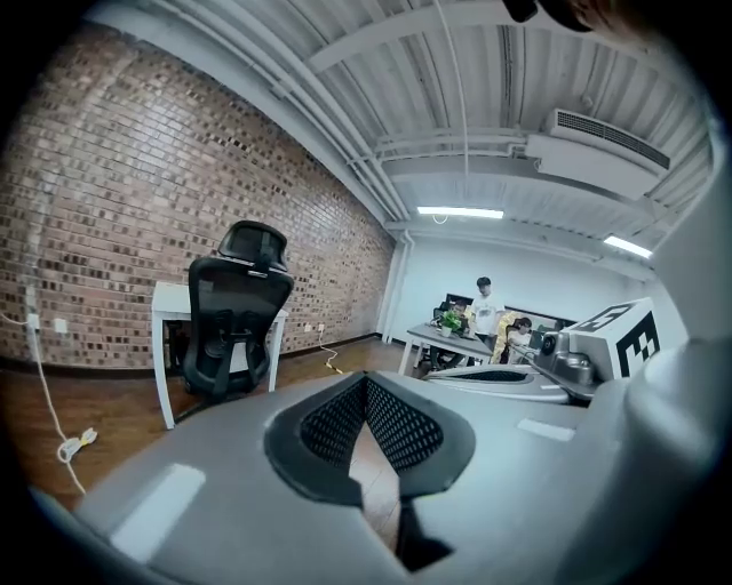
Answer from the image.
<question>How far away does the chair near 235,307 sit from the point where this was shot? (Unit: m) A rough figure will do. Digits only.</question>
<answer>0.7</answer>
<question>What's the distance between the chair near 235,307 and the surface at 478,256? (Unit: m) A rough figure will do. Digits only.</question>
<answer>4.0</answer>
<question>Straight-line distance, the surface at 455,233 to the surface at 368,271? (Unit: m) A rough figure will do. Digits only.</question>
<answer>1.8</answer>
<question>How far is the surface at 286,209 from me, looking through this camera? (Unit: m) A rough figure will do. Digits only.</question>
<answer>1.5</answer>
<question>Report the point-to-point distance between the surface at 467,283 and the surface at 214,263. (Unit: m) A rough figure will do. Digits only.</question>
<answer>3.8</answer>
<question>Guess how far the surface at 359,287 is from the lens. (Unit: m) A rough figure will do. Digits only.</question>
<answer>3.1</answer>
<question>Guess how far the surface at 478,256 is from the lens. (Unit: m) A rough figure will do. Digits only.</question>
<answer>3.2</answer>
